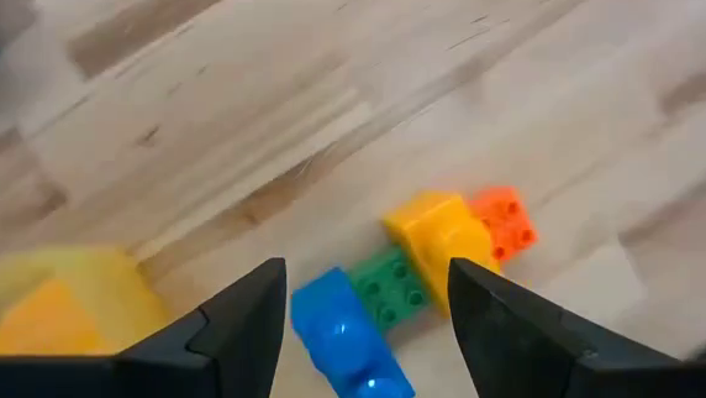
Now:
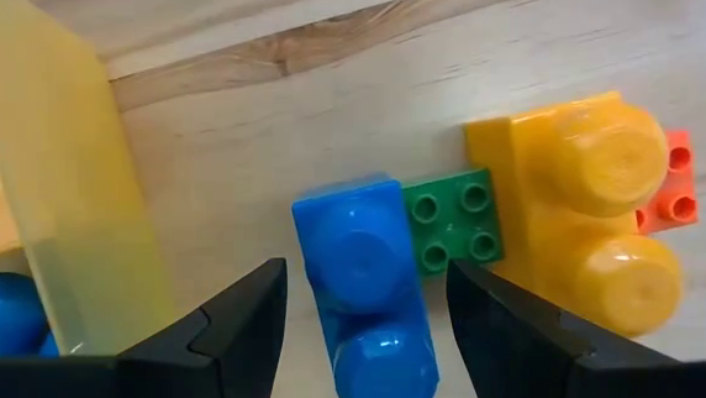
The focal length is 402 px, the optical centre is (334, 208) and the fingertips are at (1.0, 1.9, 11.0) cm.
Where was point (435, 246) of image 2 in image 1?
[387, 309]
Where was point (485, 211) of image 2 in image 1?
[410, 278]
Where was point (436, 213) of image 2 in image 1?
[380, 289]
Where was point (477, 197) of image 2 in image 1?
[402, 271]
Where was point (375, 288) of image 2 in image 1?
[357, 355]
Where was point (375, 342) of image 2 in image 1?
[367, 386]
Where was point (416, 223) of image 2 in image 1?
[370, 299]
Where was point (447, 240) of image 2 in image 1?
[393, 303]
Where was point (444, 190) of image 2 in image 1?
[381, 274]
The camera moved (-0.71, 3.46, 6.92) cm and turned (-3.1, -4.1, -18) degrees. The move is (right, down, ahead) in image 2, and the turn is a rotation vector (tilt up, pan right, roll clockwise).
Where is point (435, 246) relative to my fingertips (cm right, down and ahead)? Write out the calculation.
Same point in image 1: (387, 309)
Lens distortion: small
Without the rotation = (387, 309) rotated by (3.1, 4.1, 18) degrees = (385, 303)
Parallax in y = 303 - 246 = 57 px
Pixels from centre = 303 - 208 = 95 px
Depth = (focal length * move down - pixels from centre * move ahead) / parallax = (402 * 3.46 - 95 * 6.92) / 57 = (1390.92 - 657.4) / 57 = 733.52 / 57 = 12.9 cm
Right of the camera = (x - centre x) * depth / focal length = (435 - 334) * 12.9 / 402 = 3.2 cm
Down from the camera = (y - centre y) * depth / focal length = (246 - 208) * 12.9 / 402 = 1.2 cm
Offset = (right, down, depth) - fingertips = (3.2, 1.2, 12.9) - (1.0, 1.9, 11.0) = (2.2, -0.7, 1.9) cm
Between the fingers? no
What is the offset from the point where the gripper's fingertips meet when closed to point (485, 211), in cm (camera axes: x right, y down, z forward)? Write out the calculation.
Same point in image 1: (410, 278)
Lens distortion: small
Without the rotation = (410, 278) rotated by (3.1, 4.1, 18) degrees = (417, 282)
Parallax in y = 282 - 211 = 71 px
Pixels from centre = 282 - 208 = 74 px
Depth = (focal length * move down - pixels from centre * move ahead) / parallax = (402 * 3.46 - 74 * 6.92) / 71 = (1390.92 - 512.08) / 71 = 878.84 / 71 = 12.4 cm
Right of the camera = (x - centre x) * depth / focal length = (485 - 334) * 12.4 / 402 = 4.7 cm
Down from the camera = (y - centre y) * depth / focal length = (211 - 208) * 12.4 / 402 = 0.1 cm
Offset = (right, down, depth) - fingertips = (4.7, 0.1, 12.4) - (1.0, 1.9, 11.0) = (3.7, -1.8, 1.4) cm
Between the fingers? no
